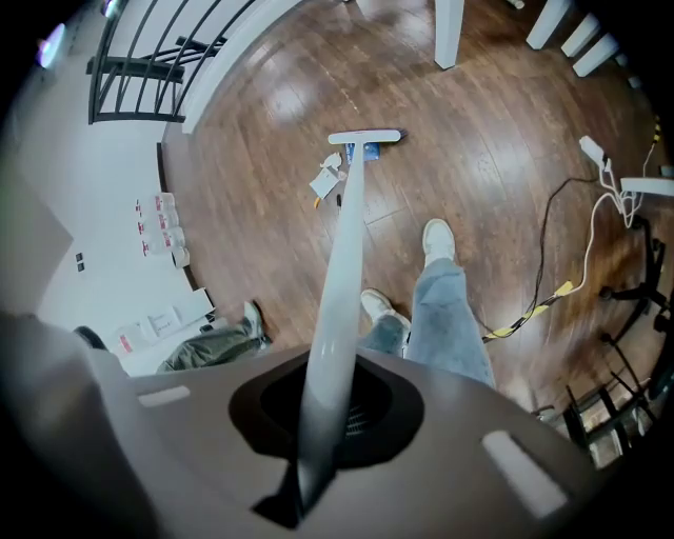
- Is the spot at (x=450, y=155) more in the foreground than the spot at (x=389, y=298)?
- yes
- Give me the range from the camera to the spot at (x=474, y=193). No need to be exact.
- about 38 cm
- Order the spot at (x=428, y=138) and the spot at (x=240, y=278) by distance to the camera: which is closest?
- the spot at (x=428, y=138)
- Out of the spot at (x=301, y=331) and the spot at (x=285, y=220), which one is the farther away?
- the spot at (x=301, y=331)
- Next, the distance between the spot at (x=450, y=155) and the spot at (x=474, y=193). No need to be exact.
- about 14 cm
